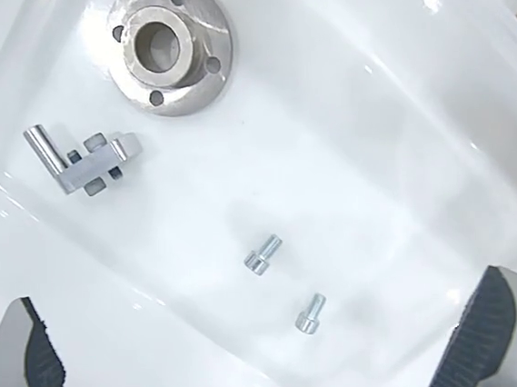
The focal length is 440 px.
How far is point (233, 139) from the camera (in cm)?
22.0
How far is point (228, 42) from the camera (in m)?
0.194
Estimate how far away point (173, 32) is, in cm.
18.8
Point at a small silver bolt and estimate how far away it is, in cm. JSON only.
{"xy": [307, 322], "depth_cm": 25.9}
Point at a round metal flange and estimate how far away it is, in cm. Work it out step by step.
Pixel: (170, 65)
Opposite edges: (114, 48), (231, 41)
Size in pixels = sqrt((231 - 114)**2 + (48 - 41)**2) = 117 px
Physical size ~ 5.3 cm
Depth = focal length * physical size / size in pixels = 440 * 5.3 / 117 = 19.9 cm
